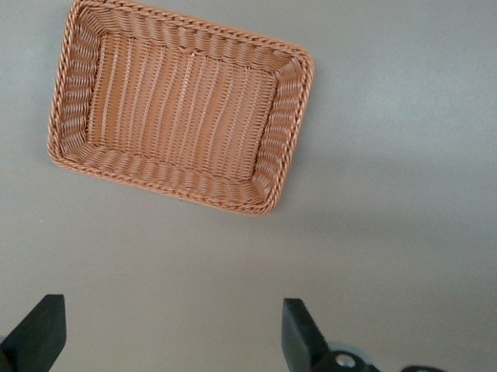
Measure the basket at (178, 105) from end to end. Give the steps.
Real size ≈ 34.5 cm
Edge pixels: (57, 74), (296, 135)
Size in pixels = √((296 − 57)² + (135 − 74)²) = 247 px
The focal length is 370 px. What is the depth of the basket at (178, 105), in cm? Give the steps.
Distance = focal length × real size / size in pixels = 370 × 34.5 / 247 = 51.7 cm
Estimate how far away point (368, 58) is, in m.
0.557
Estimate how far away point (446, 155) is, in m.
0.581
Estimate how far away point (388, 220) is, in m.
0.602
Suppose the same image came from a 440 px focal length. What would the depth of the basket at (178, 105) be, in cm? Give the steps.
Distance = focal length × real size / size in pixels = 440 × 34.5 / 247 = 61.5 cm
